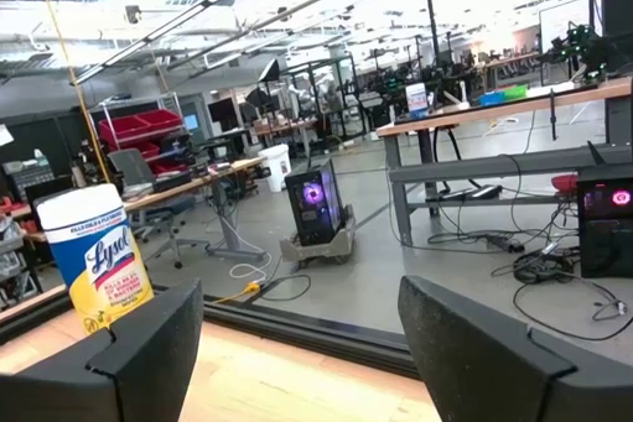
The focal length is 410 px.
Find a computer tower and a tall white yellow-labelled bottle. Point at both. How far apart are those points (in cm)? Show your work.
Computer tower: pixel (312, 188), depth ≈ 250.7 cm
Tall white yellow-labelled bottle: pixel (81, 214), depth ≈ 50.5 cm
Difference across the image ≈ 58.3 cm
Depth difference = 250.7 - 50.5 = 200.2 cm
Straight-line distance = √(difference across the image² + depth difference²) = √(58.3² + 200.2²) = 208.5 cm
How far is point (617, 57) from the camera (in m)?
2.02
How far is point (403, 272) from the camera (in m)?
2.28
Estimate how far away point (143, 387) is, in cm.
6.8
